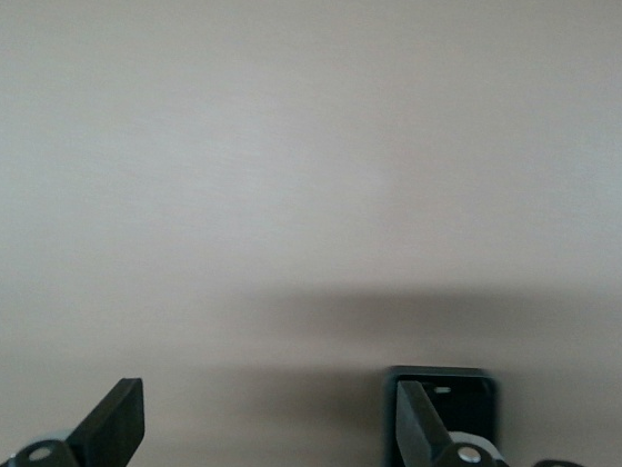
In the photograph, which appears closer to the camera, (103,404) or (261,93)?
(103,404)

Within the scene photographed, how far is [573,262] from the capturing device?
28.6 cm

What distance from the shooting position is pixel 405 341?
28.9 centimetres

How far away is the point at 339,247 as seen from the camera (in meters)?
0.289

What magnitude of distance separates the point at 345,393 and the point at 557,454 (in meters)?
0.144

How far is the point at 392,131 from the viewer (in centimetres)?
28.7

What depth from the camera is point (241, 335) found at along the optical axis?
29.1cm

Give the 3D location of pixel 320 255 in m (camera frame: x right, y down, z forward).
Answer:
(0.006, 0.014, 0.289)

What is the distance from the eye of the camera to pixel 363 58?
286mm

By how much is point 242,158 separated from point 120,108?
0.092 m

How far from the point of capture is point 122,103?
0.290m

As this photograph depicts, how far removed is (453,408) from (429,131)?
0.590 feet

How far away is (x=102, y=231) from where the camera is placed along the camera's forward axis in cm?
29.2

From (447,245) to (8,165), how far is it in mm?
307

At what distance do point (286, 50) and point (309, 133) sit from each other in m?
0.059

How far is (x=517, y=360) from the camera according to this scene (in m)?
0.288

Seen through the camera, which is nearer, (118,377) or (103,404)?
(103,404)

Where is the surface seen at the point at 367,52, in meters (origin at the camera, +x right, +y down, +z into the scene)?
(0.037, -0.121, 0.286)

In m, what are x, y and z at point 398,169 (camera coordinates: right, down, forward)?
(0.058, -0.042, 0.287)

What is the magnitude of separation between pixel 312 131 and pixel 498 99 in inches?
4.89

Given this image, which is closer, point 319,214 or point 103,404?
point 103,404
